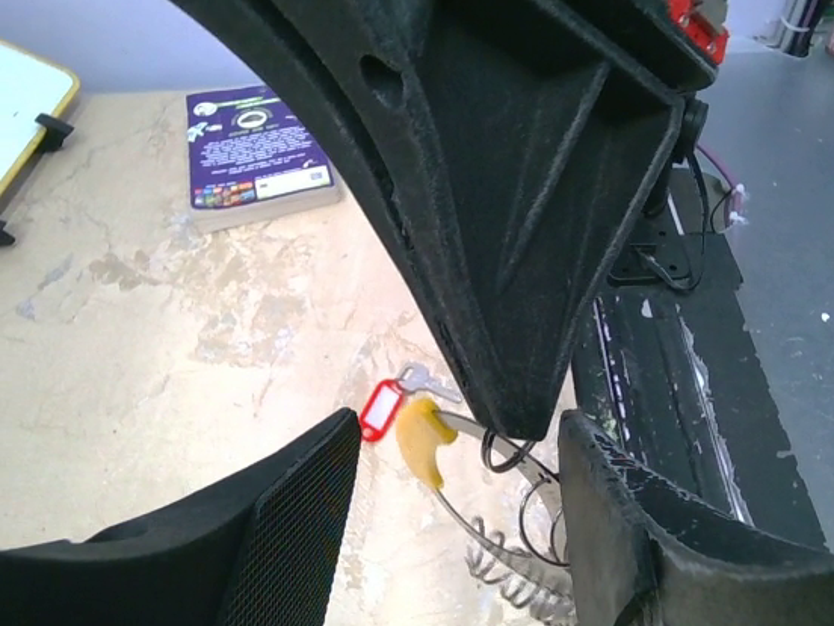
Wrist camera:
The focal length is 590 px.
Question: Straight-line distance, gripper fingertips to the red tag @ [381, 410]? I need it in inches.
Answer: 11.1 inches

